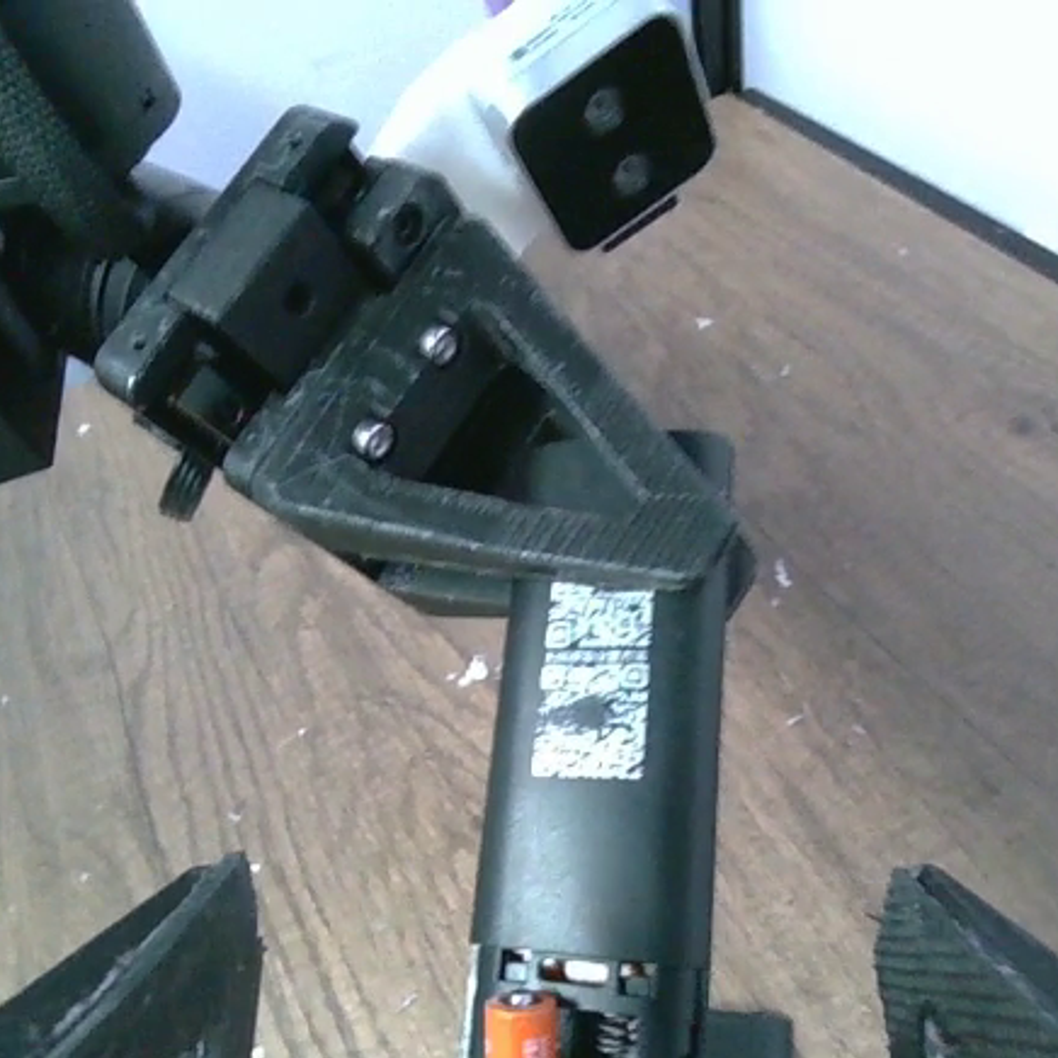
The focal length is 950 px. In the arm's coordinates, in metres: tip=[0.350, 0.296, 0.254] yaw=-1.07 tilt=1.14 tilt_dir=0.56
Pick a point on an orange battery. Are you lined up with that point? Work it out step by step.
Orange battery: pixel (522, 1017)
Spot straight below the gripper: (644, 1055)
Error right in the picture ≈ -0.016 m
Error up in the picture ≈ 0.003 m
Picture right, in the arm's axes = (cos(yaw), sin(yaw)) = (cos(-1.07), sin(-1.07)) = (0.480, -0.877)
Picture up, in the arm's axes = (-sin(yaw), cos(yaw)) = (0.877, 0.480)
Move = error right × picture right + error up × picture up = -0.016 × (0.480, -0.877) + 0.003 × (0.877, 0.480) = (-0.005, 0.015) m
Target = tip + move = (0.350, 0.296) + (-0.005, 0.015) = (0.345, 0.311) m
Length of the move = √((-0.005)² + 0.015²) = 0.016 m
Lined up (within 0.02 m)? 0.016 < 0.02, so yes
